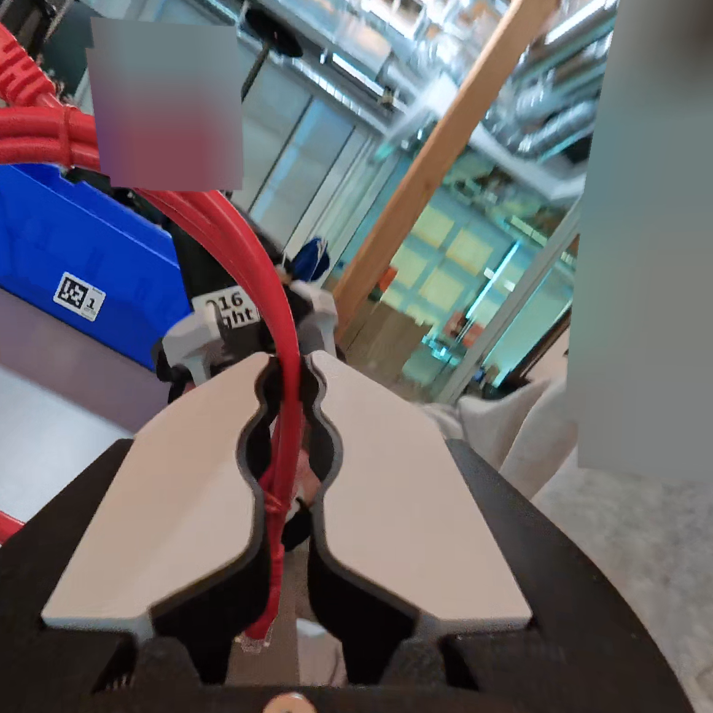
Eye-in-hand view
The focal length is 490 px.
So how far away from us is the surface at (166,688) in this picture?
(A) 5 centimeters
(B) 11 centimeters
(A) 5 centimeters
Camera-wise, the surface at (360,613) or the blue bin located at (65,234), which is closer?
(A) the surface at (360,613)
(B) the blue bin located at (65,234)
(A) the surface at (360,613)
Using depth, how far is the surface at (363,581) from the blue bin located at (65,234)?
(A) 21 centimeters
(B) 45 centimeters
(B) 45 centimeters
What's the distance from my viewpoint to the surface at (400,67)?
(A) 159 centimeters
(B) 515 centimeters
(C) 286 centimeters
(B) 515 centimeters
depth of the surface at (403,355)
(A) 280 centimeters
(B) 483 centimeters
(B) 483 centimeters
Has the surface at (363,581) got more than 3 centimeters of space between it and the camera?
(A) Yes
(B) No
(A) Yes
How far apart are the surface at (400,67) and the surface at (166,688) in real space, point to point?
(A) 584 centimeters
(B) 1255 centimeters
(A) 584 centimeters
